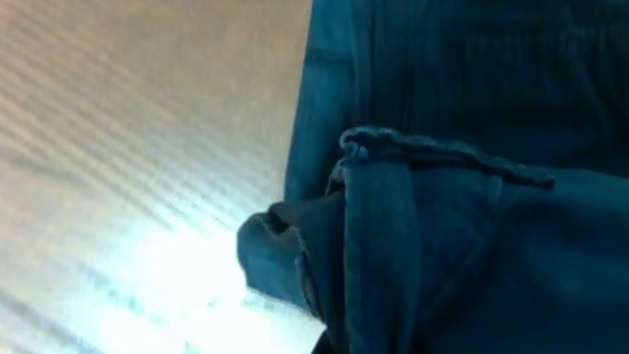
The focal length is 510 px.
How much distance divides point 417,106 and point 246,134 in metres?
0.085

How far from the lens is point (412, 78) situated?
0.796ft

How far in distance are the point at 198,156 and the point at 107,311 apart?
0.294ft

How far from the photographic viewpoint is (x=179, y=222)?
258mm

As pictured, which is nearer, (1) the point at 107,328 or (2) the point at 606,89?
(2) the point at 606,89

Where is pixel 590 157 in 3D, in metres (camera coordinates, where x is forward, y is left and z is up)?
(0.240, -0.139, 0.010)

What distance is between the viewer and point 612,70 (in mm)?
242

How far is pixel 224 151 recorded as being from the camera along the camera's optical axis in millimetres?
255

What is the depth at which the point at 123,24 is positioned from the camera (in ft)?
0.827

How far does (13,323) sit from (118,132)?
0.108 m

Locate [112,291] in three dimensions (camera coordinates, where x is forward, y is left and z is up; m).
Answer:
(0.261, 0.099, -0.057)

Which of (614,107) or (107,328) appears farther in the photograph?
(107,328)

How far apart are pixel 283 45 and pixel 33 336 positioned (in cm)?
18.9

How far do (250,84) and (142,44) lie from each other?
0.179 ft

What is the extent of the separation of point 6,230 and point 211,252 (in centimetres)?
9.8

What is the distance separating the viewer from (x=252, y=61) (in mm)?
252

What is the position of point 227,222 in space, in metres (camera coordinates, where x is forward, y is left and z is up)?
(0.258, 0.042, -0.023)

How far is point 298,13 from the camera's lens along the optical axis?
25.0cm

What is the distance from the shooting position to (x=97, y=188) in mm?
258

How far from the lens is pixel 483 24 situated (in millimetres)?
243
